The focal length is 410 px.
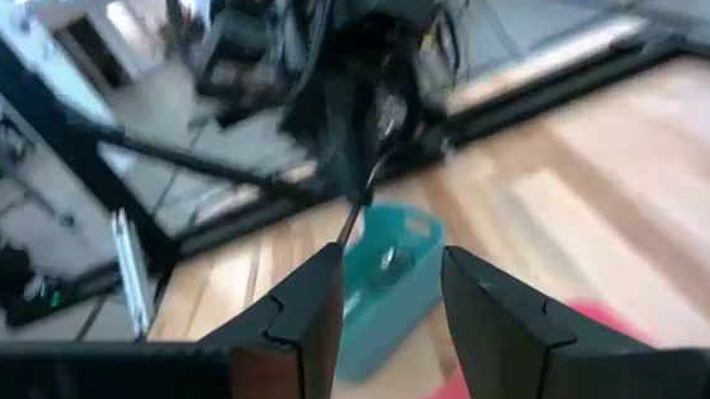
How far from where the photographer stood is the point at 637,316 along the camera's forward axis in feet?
0.919

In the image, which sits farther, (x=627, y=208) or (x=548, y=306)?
(x=627, y=208)

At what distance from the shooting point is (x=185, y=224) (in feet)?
2.070

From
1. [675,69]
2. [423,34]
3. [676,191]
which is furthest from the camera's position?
[675,69]

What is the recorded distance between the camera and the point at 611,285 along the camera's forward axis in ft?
1.002

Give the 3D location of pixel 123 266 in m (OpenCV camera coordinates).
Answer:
(-0.291, 0.084, 0.518)

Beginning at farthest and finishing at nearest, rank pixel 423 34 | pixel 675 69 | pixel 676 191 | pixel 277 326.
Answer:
1. pixel 675 69
2. pixel 676 191
3. pixel 423 34
4. pixel 277 326

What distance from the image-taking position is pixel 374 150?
0.850 ft

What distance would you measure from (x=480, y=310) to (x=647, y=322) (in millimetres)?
267

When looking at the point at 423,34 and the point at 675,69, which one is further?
the point at 675,69

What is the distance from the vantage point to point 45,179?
4.072 meters

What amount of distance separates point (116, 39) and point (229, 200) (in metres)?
4.434

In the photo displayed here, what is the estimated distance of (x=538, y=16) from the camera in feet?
9.843

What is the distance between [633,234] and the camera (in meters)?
0.330

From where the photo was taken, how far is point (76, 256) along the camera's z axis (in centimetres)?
294.0

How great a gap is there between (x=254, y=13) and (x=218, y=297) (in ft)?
1.151

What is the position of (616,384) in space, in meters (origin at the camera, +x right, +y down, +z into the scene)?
(0.029, 0.021, 0.046)

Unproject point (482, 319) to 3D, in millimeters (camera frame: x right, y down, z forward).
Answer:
(24, 23, 78)

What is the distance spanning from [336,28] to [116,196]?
16.39 inches

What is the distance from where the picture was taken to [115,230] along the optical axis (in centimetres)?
53.0

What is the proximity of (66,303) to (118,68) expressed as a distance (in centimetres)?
442.0

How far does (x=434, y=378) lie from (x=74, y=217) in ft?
13.340

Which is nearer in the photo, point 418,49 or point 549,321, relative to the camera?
point 549,321
